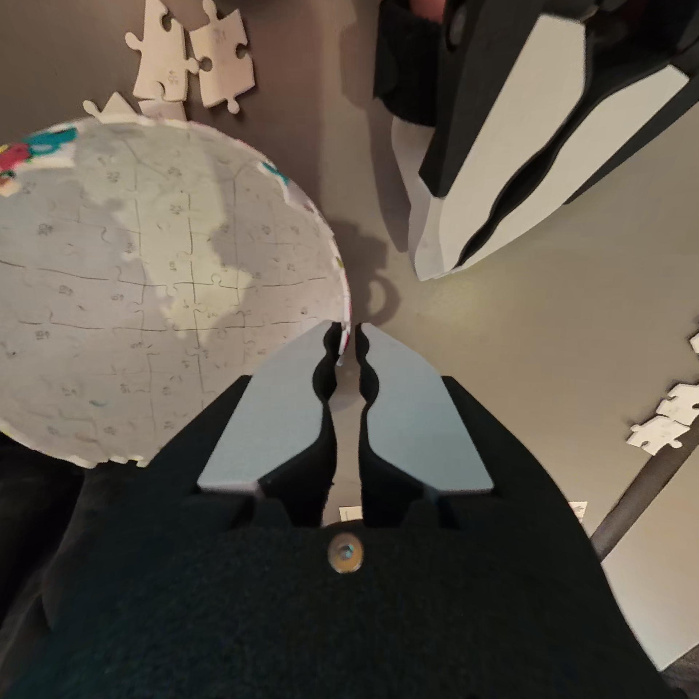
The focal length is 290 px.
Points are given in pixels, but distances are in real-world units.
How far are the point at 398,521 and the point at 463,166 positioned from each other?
23.9 centimetres

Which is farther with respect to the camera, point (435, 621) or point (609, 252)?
point (609, 252)

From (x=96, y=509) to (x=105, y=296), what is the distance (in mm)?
211

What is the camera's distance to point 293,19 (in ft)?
0.43

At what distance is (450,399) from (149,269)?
0.541 feet

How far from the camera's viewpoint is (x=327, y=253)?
4.97 inches

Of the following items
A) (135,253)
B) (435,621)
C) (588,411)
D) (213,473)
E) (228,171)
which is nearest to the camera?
(435,621)

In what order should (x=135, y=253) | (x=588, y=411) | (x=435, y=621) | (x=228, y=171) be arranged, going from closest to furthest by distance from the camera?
(x=435, y=621), (x=228, y=171), (x=135, y=253), (x=588, y=411)

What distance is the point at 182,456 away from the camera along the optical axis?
0.07 metres

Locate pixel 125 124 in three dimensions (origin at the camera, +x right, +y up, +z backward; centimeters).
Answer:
(-6.4, 6.4, -8.3)

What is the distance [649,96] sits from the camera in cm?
8.2

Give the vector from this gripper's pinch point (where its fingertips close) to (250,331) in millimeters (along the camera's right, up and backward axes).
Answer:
(-62, 1, -41)

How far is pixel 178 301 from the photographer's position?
17.1 centimetres

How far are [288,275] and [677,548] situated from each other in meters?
0.40

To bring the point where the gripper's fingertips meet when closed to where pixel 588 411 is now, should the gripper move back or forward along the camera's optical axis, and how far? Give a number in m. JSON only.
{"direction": "forward", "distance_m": 0.064}

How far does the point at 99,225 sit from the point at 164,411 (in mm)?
89

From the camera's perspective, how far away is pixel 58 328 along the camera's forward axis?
121 millimetres

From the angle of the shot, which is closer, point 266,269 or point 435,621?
point 435,621

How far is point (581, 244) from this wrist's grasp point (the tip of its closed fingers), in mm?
138

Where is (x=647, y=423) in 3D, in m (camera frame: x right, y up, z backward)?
(0.207, -0.051, -0.204)

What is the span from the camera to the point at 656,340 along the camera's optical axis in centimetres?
18.0

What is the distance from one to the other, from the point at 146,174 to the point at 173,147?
0.03 m

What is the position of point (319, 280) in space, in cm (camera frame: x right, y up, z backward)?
(-1.6, 3.6, -15.6)

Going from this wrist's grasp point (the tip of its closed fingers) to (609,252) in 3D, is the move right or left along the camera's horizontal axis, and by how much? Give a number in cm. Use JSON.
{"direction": "right", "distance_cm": 14.4}

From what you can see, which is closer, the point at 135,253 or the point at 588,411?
the point at 135,253

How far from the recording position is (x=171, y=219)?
14.7 centimetres

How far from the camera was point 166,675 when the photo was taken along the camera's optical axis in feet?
0.12
